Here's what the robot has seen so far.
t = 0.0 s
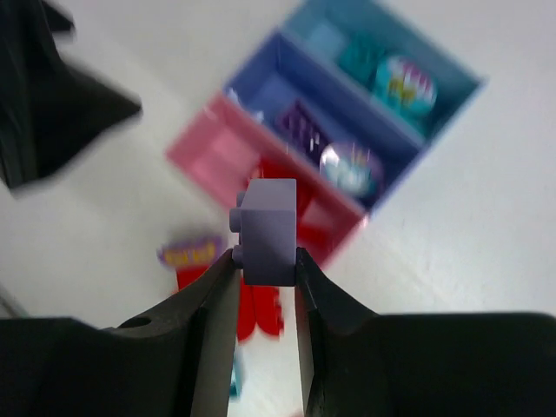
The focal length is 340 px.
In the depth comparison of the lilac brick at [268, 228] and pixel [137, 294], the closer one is the lilac brick at [268, 228].
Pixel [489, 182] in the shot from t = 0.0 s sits 343 mm from the camera.
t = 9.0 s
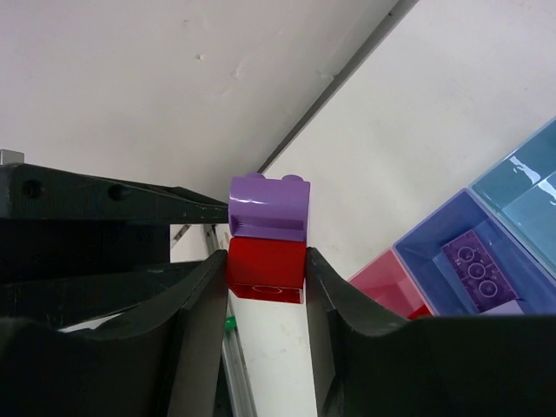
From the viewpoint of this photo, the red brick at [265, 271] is 136 mm away.
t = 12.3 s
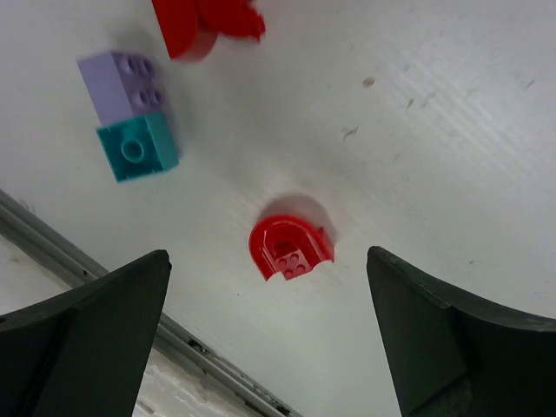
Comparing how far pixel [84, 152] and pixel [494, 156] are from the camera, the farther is pixel [84, 152].
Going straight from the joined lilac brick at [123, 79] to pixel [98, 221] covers 106 mm.
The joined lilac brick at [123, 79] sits 166 mm from the camera.
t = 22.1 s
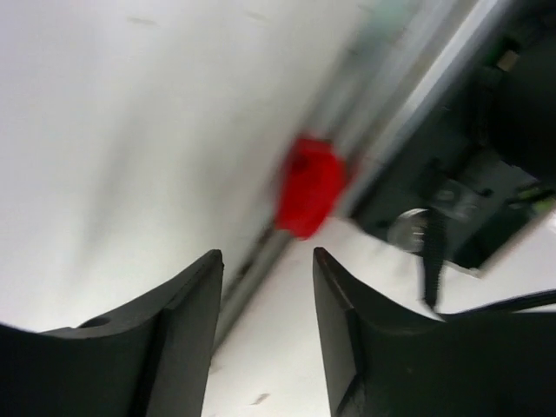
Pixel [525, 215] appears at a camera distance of 212 mm.
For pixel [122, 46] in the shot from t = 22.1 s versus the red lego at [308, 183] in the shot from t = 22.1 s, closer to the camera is pixel [122, 46] in the shot from t = 22.1 s.
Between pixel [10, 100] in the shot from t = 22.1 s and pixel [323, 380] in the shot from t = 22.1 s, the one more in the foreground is pixel [10, 100] in the shot from t = 22.1 s.
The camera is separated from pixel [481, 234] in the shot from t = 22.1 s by 216 mm.
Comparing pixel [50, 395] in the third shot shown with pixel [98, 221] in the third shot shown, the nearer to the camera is pixel [50, 395] in the third shot shown.
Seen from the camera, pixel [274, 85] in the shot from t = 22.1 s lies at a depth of 145 mm.
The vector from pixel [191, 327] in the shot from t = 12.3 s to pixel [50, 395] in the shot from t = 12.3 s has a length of 187 mm.
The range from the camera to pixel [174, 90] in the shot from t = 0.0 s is 365 mm.
